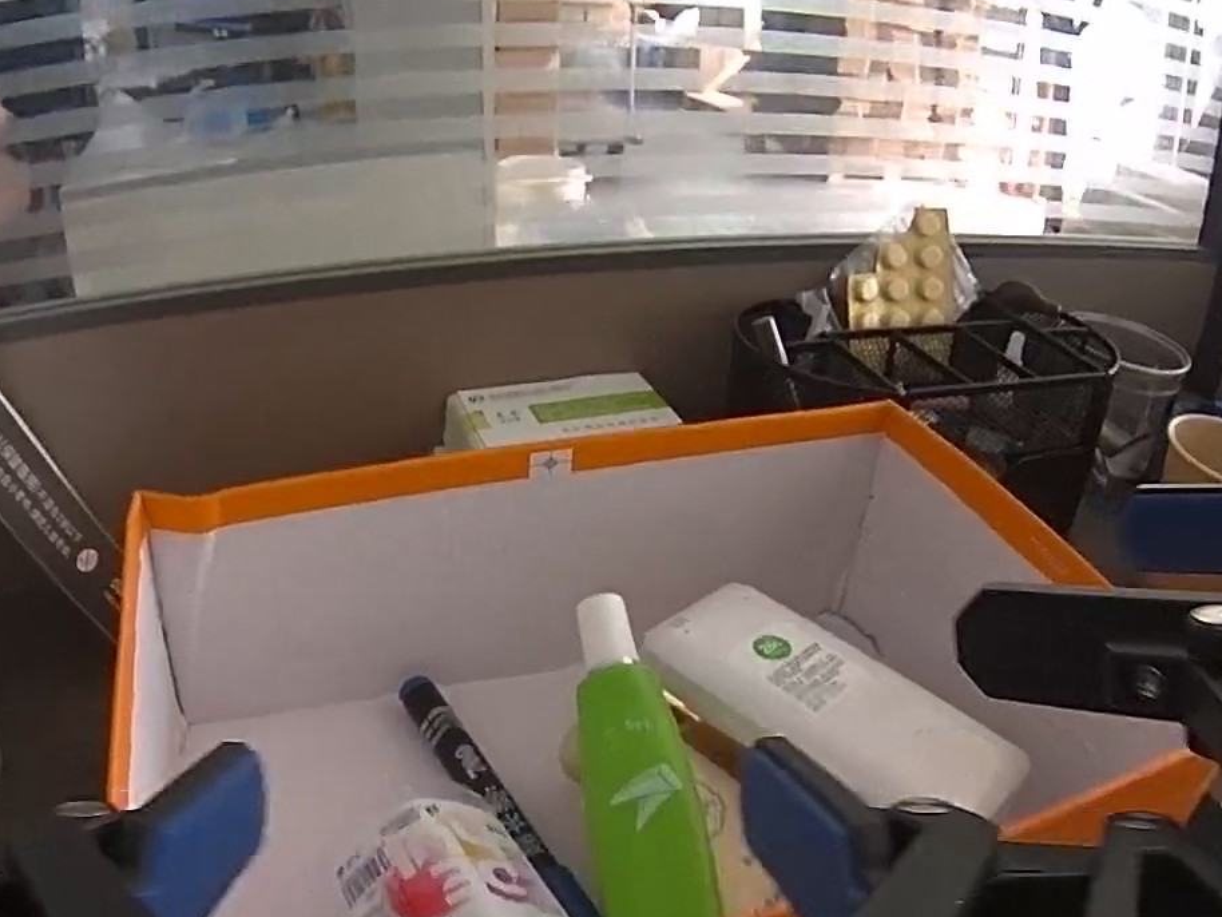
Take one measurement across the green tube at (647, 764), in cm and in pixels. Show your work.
Physical span ~ 3.4 cm
Opposite edges: (578, 776), (691, 757)
Span in the image = sqrt((691 - 578)**2 + (776 - 757)**2) = 115 px
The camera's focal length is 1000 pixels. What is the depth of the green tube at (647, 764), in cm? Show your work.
Depth = focal length * physical span / span in the image = 1000 * 3.4 / 115 = 29.6 cm
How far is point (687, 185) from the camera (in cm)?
43.8
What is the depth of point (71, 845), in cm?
8.8
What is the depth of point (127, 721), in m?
0.236
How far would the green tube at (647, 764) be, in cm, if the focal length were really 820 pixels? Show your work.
Depth = focal length * physical span / span in the image = 820 * 3.4 / 115 = 24.2 cm
